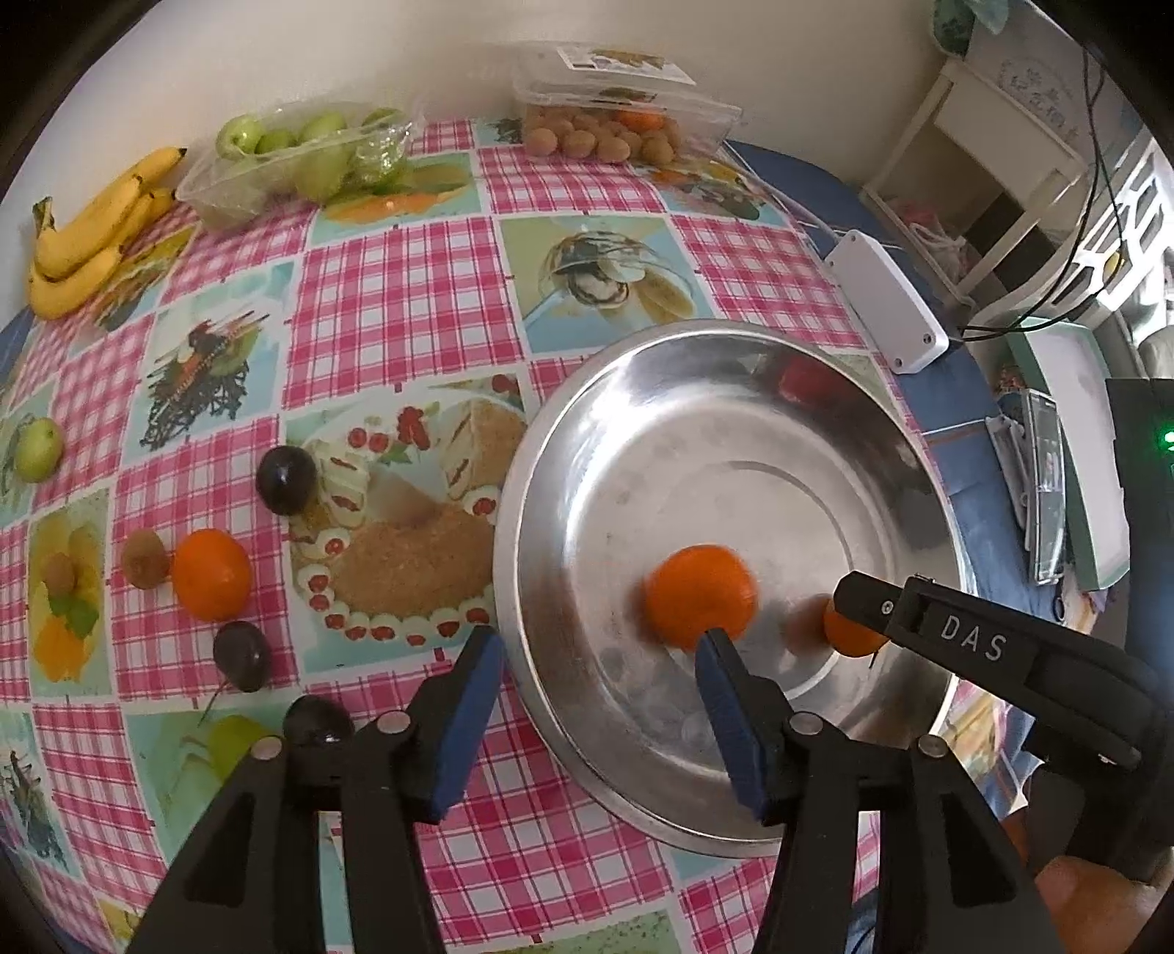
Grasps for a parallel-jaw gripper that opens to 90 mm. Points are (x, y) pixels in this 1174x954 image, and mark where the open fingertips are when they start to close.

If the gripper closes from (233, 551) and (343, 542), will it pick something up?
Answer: No

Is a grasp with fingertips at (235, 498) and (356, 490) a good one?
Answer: Yes

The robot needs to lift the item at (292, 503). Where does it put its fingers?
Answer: [[258, 532], [329, 441]]

